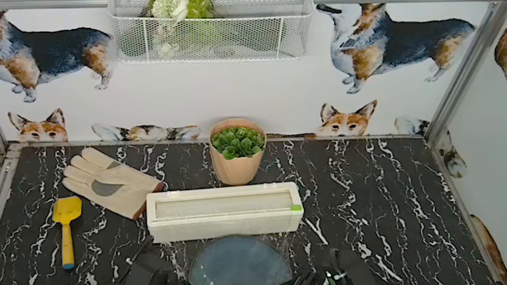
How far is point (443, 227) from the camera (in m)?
1.064
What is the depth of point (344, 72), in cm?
112.8
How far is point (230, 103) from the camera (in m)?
1.185
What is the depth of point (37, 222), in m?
1.084
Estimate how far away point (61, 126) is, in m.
1.236
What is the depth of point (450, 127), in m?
1.226
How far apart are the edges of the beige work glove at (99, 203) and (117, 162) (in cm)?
12.3
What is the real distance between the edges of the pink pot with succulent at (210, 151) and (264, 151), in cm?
12.4
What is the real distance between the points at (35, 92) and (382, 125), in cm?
93.0
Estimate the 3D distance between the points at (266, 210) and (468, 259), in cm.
46.0
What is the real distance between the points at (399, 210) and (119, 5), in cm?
79.5
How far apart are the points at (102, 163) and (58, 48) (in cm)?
30.1
